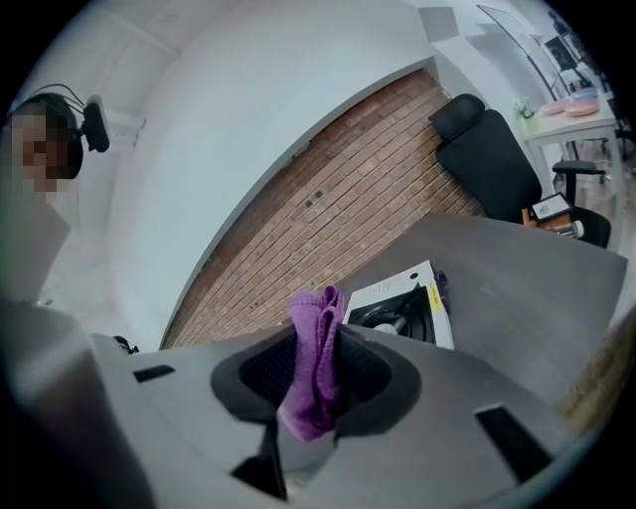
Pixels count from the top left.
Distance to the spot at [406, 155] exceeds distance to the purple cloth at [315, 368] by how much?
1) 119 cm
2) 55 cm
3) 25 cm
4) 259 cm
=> 2) 55 cm
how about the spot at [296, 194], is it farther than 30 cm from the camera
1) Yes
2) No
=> 1) Yes
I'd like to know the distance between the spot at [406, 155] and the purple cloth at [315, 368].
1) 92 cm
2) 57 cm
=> 1) 92 cm
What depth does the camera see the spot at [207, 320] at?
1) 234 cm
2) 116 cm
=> 2) 116 cm
